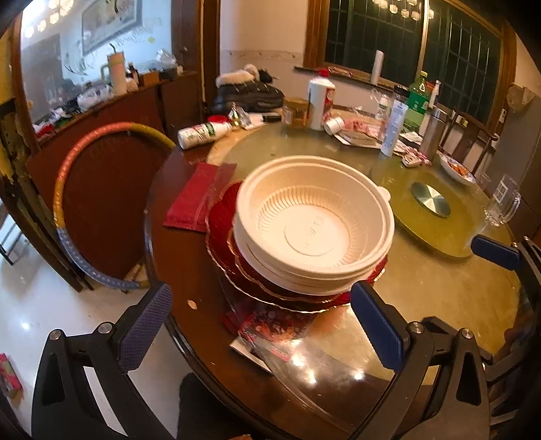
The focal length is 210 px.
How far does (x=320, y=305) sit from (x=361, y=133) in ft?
1.93

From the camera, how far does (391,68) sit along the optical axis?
1216 mm

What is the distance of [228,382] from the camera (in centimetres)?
17.2

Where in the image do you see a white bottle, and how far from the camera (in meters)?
(202, 132), 0.484 meters

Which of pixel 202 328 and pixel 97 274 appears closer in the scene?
pixel 202 328

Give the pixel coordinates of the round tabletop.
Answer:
(443, 287)

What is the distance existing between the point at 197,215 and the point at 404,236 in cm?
36.5

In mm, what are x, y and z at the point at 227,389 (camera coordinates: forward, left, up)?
(166, 43, -178)

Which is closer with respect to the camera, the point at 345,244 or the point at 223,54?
the point at 345,244

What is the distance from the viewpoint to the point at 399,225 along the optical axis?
34.8 centimetres

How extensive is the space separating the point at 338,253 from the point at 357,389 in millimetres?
165

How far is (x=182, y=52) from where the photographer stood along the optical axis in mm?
1121

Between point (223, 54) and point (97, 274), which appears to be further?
point (223, 54)

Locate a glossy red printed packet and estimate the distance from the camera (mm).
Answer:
(271,327), 192 mm

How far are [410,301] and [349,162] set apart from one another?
0.35m

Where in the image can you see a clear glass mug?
(503,205)

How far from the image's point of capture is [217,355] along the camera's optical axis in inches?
7.58

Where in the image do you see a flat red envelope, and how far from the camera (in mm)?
(194, 200), 340 mm

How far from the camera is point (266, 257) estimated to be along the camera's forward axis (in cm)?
15.1

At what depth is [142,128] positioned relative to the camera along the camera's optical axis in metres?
0.91

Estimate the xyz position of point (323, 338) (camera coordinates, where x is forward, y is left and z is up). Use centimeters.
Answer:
(21.3, -6.2, -13.6)

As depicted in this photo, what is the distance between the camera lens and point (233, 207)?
25.3 centimetres
